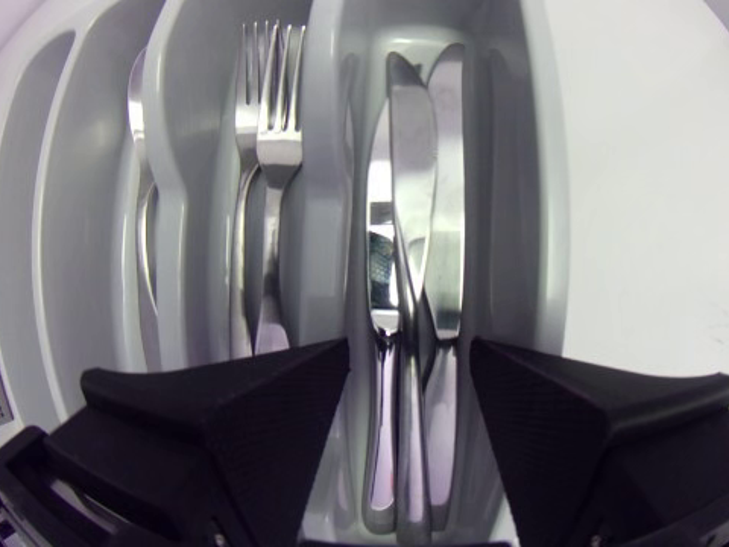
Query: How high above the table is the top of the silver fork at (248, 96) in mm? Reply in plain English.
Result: Its top is 24 mm up.
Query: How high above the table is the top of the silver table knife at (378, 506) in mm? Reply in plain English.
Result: It reaches 15 mm.
